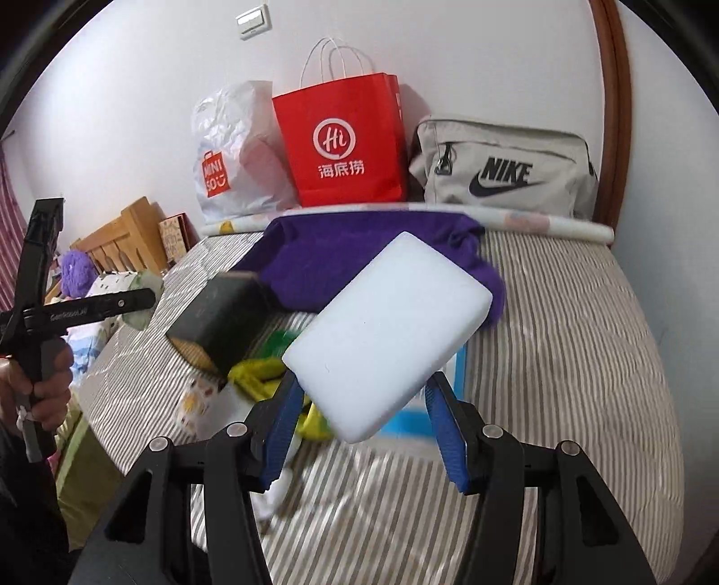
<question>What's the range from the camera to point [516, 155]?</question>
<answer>0.37 m.</answer>
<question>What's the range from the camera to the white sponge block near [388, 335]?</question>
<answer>0.10 m.</answer>
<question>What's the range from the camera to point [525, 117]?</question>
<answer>0.41 m.</answer>
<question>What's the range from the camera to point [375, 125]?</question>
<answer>0.42 m.</answer>
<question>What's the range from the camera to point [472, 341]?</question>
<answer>0.27 m.</answer>
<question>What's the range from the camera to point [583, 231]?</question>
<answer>0.36 m.</answer>
